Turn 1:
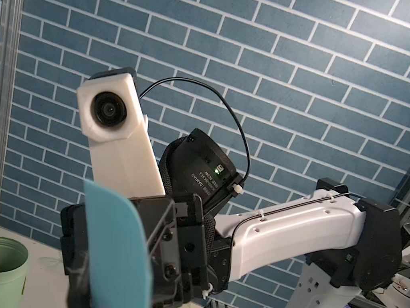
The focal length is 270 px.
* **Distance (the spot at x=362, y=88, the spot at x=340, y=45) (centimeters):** 10
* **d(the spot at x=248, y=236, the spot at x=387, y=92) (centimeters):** 55
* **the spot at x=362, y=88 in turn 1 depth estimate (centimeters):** 70
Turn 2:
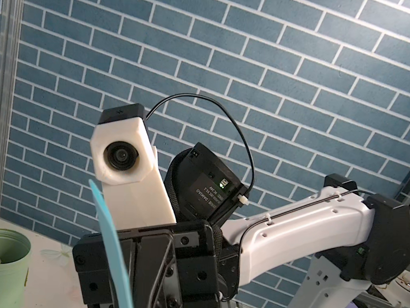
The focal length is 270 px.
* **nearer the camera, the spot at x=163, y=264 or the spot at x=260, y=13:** spot at x=163, y=264
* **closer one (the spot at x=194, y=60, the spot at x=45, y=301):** spot at x=45, y=301
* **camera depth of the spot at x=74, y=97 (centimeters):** 65
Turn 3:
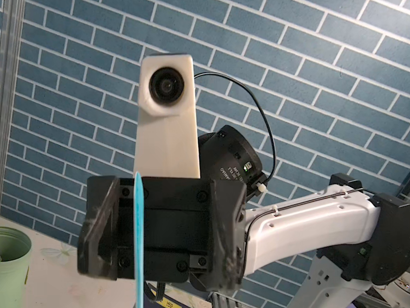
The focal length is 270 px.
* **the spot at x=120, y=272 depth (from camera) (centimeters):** 15
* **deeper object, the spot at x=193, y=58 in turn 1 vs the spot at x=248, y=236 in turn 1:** spot at x=193, y=58 in turn 1
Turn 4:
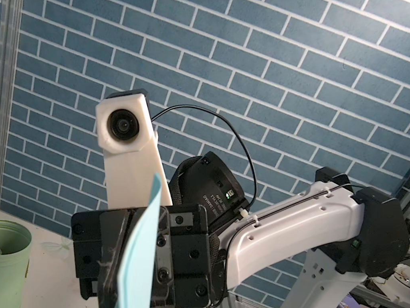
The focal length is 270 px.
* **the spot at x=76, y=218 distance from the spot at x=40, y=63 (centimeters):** 60
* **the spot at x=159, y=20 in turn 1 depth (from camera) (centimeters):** 63
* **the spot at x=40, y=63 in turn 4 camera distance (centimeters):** 62
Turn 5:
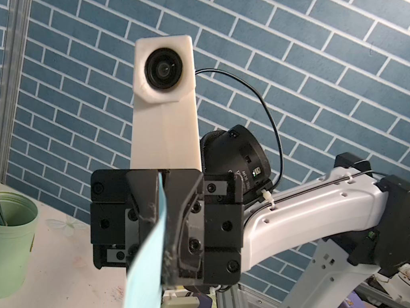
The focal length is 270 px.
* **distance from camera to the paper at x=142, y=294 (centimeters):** 9
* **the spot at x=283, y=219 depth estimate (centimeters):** 31
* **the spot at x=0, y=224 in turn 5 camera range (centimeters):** 38
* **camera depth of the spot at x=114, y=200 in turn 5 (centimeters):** 16
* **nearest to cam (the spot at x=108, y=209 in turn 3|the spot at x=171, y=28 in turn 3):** spot at x=108, y=209 in turn 3
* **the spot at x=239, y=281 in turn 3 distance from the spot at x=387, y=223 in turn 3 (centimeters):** 27
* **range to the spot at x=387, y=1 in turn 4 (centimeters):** 66
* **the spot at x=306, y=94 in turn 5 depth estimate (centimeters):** 68
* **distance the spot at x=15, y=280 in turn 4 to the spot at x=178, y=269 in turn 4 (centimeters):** 40
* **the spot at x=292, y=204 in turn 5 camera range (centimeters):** 32
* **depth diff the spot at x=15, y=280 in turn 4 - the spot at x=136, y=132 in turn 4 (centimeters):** 22
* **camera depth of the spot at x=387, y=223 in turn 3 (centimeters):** 38
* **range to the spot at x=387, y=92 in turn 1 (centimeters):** 71
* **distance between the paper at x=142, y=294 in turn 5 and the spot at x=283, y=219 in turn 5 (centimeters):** 24
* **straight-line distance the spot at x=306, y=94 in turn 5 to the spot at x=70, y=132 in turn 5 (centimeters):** 57
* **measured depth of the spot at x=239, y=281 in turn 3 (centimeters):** 18
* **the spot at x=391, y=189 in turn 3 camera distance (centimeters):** 75
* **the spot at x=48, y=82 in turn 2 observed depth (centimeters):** 63
